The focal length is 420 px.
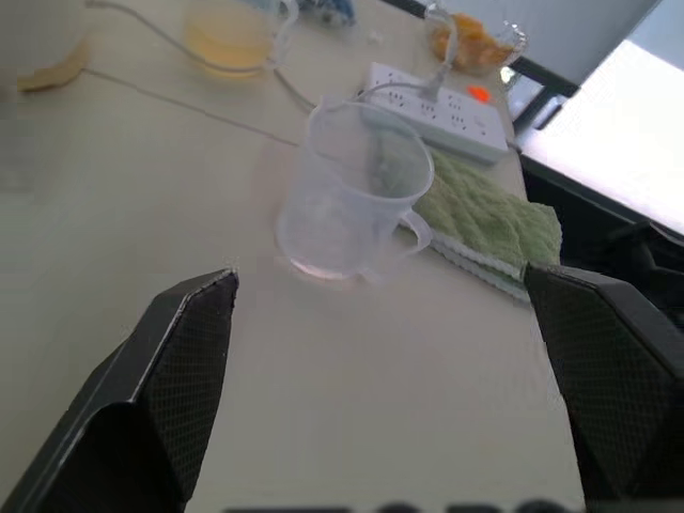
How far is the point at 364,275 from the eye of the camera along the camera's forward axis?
367mm

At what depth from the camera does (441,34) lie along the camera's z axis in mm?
607

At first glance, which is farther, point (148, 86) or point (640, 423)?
point (148, 86)

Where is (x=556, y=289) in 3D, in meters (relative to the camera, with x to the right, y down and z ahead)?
(0.046, 0.007, 0.087)

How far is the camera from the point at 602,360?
71 millimetres

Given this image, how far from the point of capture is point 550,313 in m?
0.089

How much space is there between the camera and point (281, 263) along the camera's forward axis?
1.139ft

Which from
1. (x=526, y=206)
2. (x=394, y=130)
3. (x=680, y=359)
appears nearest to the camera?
(x=680, y=359)

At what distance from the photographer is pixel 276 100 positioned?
1.478 ft

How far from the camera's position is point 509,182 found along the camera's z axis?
0.528 meters

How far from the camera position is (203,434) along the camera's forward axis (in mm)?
76

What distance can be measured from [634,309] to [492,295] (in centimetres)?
36.2

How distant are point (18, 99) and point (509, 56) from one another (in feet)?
2.104

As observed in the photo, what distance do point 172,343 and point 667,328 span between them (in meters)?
0.076

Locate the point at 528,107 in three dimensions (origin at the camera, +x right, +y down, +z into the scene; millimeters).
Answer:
(443, -332, 957)

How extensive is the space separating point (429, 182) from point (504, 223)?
0.202 metres

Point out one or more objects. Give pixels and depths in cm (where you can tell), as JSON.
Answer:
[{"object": "white power strip", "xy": [433, 95], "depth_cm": 52.0}, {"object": "green cloth", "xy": [480, 219], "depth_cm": 43.8}, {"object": "empty clear measuring cup", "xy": [352, 192]}]

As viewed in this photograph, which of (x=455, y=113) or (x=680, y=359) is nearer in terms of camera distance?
(x=680, y=359)
